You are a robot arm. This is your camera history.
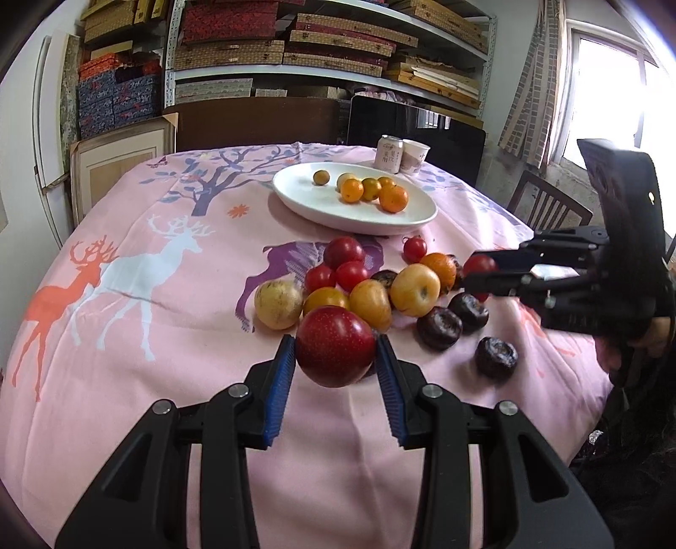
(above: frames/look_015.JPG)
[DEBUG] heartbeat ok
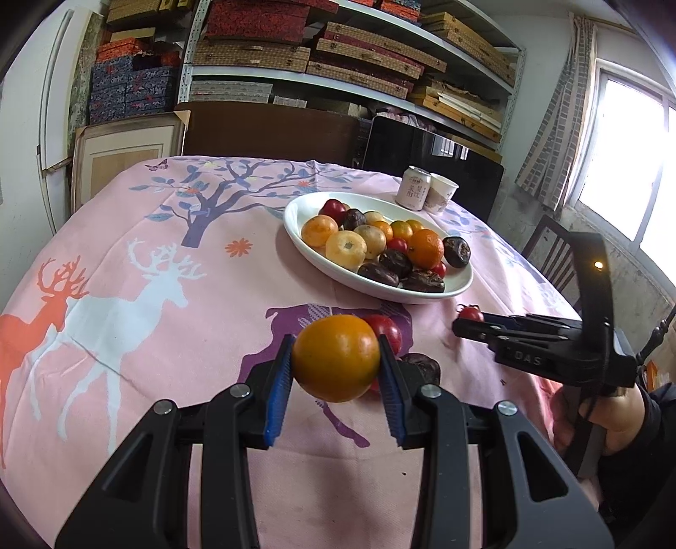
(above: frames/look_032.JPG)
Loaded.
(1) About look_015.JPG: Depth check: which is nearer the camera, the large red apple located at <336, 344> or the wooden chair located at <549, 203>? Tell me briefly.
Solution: The large red apple, it seems.
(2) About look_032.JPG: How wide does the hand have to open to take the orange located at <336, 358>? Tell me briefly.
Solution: Close to 3.6cm.
